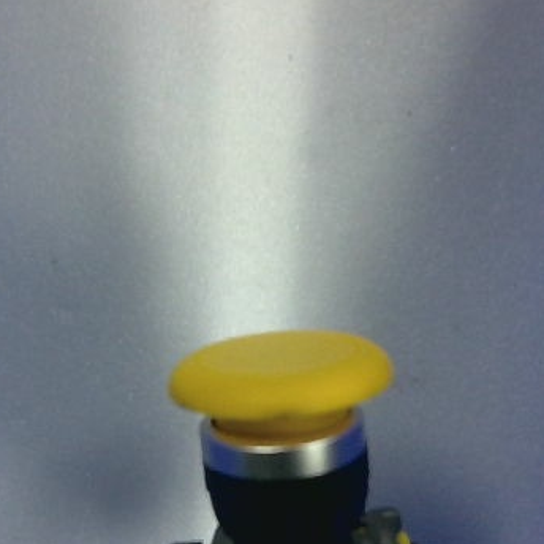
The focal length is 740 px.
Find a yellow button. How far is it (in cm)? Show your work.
Pixel: (275, 386)
Edge pixels: (171, 395), (390, 375)
Apparent size = sqrt((390 - 171)**2 + (395 - 375)**2) = 220 px
Real size ~ 4.0 cm
Distance = focal length * real size / apparent size = 740 * 4.0 / 220 = 13.5 cm
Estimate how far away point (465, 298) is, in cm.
18.7
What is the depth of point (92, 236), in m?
0.182
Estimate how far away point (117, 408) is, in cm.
18.8
